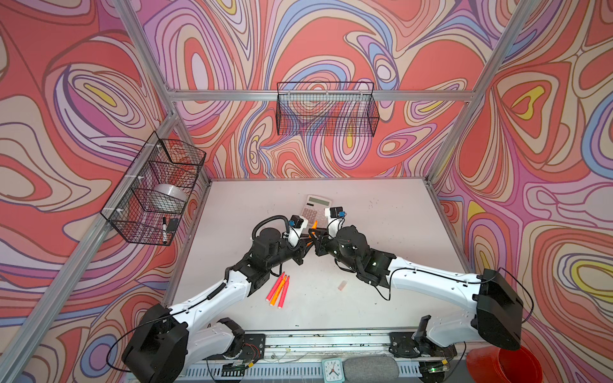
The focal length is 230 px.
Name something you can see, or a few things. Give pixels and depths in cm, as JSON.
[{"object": "red bucket", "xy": [522, 363], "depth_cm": 62.4}, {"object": "orange pen in bundle", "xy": [281, 283], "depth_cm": 86.9}, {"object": "aluminium base rail", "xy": [298, 356], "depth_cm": 73.5}, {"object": "silver tape roll", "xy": [166, 198], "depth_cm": 70.9}]
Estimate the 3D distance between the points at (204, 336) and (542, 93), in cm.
112.2
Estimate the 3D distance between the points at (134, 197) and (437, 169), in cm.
131.6
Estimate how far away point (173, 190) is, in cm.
75.1
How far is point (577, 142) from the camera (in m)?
0.587
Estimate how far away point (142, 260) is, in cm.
78.7
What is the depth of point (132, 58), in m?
0.756
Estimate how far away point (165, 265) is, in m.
0.914
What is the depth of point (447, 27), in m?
0.789
